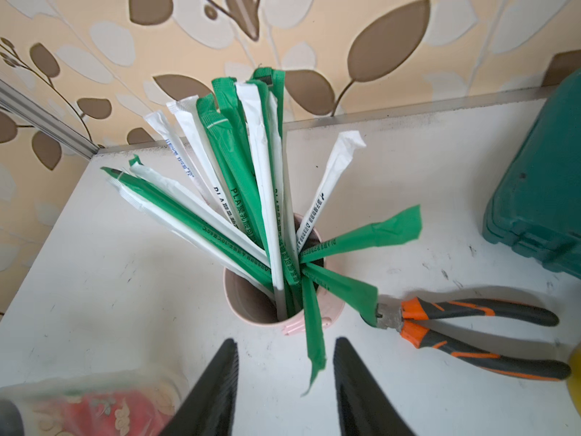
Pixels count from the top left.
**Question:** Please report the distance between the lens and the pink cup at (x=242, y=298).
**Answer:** Somewhere near 22.2cm.

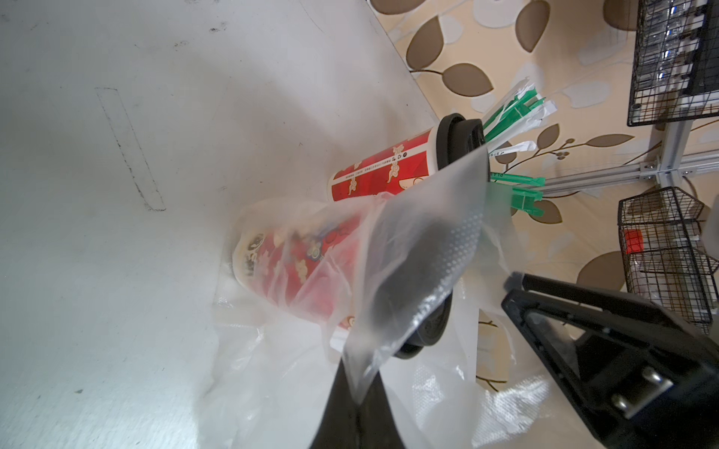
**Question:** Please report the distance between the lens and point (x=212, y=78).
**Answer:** Somewhere near 23.7cm.

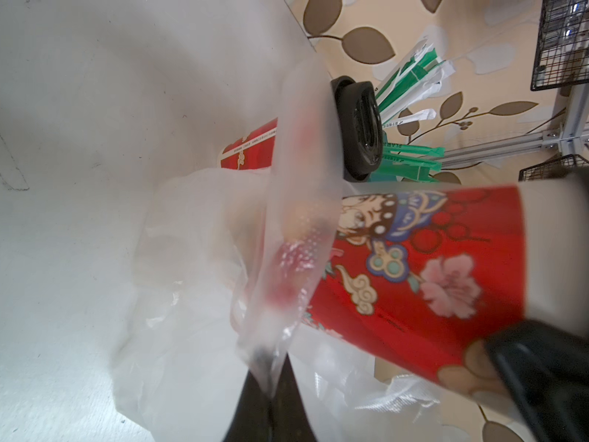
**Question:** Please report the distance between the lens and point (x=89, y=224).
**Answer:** Somewhere near 19.3cm.

